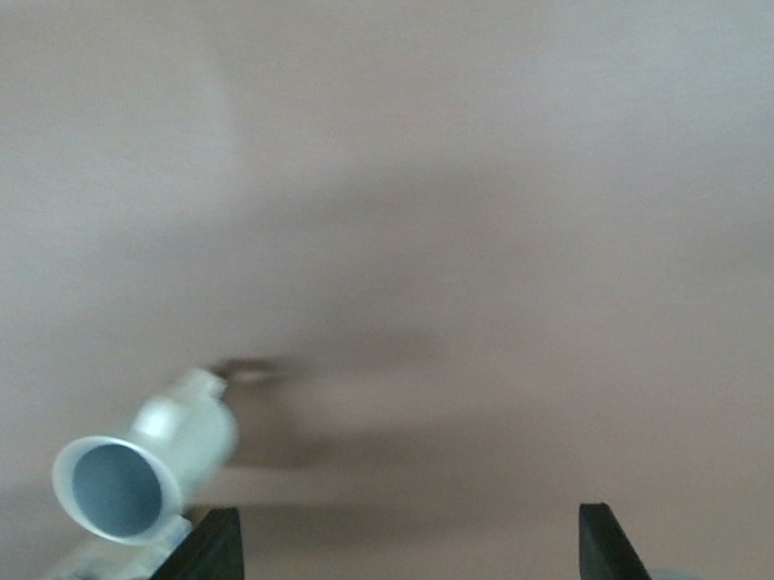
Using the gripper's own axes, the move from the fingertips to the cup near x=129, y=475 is 0.22 m left, 0.09 m down and 0.24 m forward.
